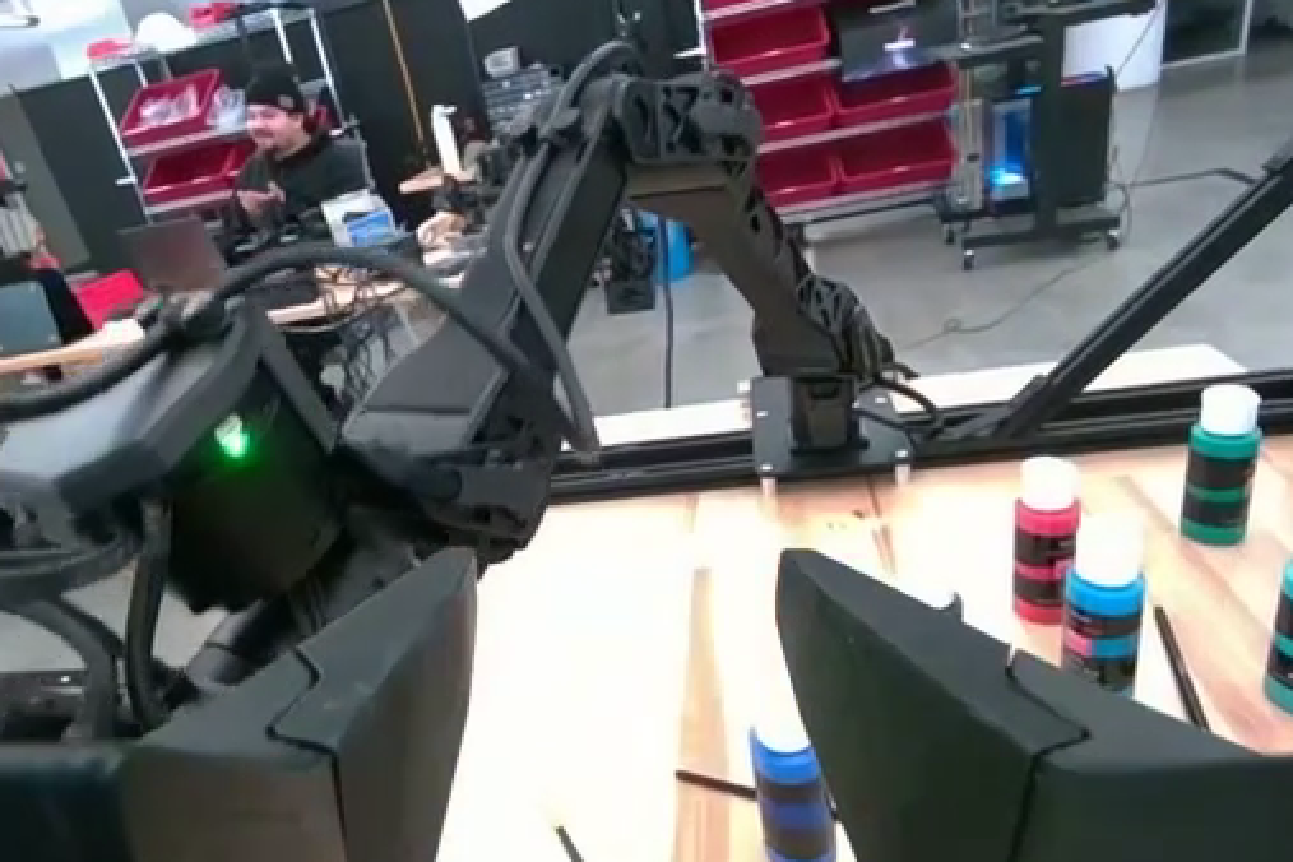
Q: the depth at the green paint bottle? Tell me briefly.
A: It's 50.2 cm away.
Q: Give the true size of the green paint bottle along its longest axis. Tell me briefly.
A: Looks like 10.1 cm.
